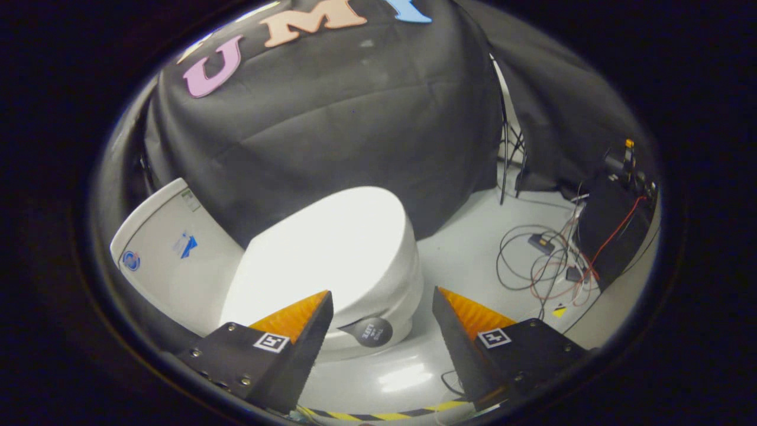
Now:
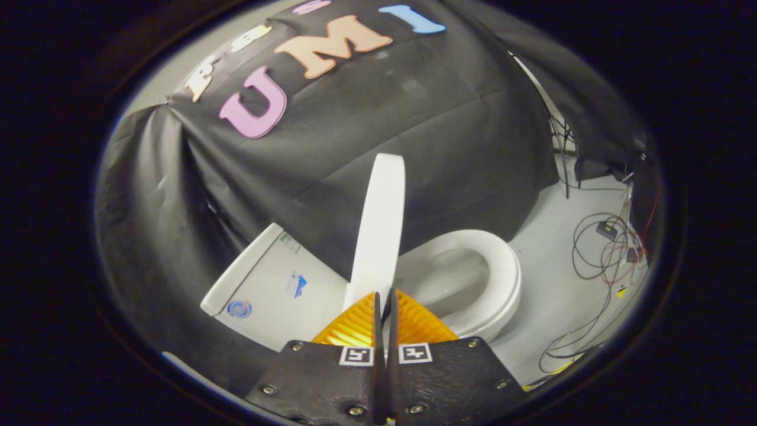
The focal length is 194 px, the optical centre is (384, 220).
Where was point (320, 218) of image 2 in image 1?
[231, 184]
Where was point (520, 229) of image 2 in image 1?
[443, 226]
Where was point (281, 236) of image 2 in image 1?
[183, 192]
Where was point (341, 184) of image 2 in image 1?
[258, 148]
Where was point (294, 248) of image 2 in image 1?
[193, 206]
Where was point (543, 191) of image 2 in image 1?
[475, 194]
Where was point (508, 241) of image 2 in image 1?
[428, 236]
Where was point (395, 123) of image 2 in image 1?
[328, 93]
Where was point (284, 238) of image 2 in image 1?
[186, 195]
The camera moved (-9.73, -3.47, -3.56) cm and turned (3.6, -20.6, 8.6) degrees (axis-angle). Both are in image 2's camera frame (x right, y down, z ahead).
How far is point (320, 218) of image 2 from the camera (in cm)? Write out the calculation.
In image 1: (231, 184)
Lens distortion: too large to triangulate
Depth by eye ≈ 77.9 cm
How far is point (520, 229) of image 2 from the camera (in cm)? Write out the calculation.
In image 1: (443, 226)
Lens distortion: too large to triangulate
Depth by eye ≈ 77.2 cm
